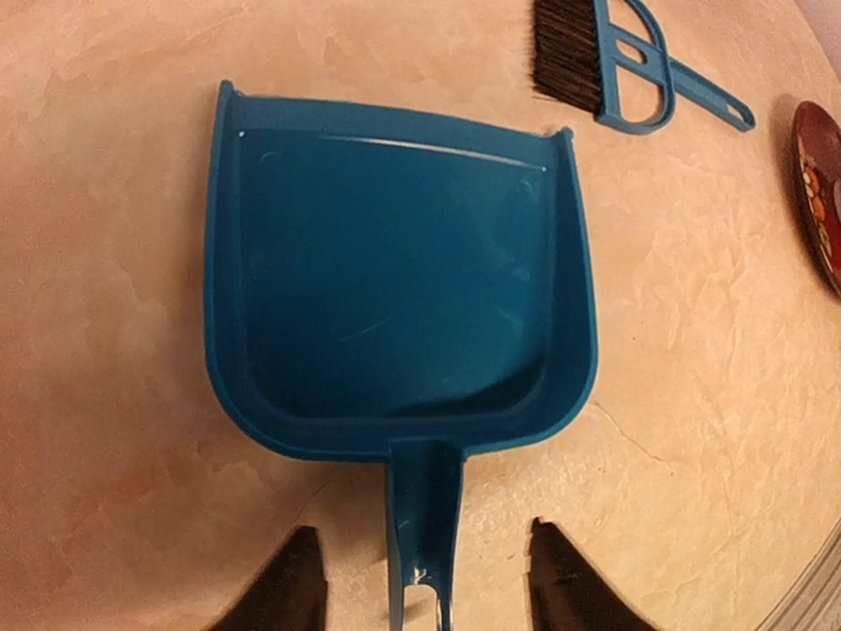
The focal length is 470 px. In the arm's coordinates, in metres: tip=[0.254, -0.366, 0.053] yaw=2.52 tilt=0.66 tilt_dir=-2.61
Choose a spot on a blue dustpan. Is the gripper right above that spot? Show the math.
Blue dustpan: pixel (394, 289)
Spot straight below the gripper: (397, 513)
Offset right in the image ≈ 0.005 m
Offset up in the image ≈ 0.065 m
Image right, in the arm's axes = (cos(yaw), sin(yaw)) = (cos(2.52), sin(2.52)) = (-0.813, 0.582)
Image up, in the arm's axes = (-sin(yaw), cos(yaw)) = (-0.582, -0.813)
Move = offset right × image right + offset up × image up = 0.005 × (-0.813, 0.582) + 0.065 × (-0.582, -0.813) = (-0.042, -0.050) m
Target = tip + move = (0.254, -0.366) + (-0.042, -0.050) = (0.212, -0.416) m
Distance to move = √((-0.042)² + (-0.050)²) = 0.065 m
Lined up (within 0.02 m)? 0.065 ≥ 0.02, so no
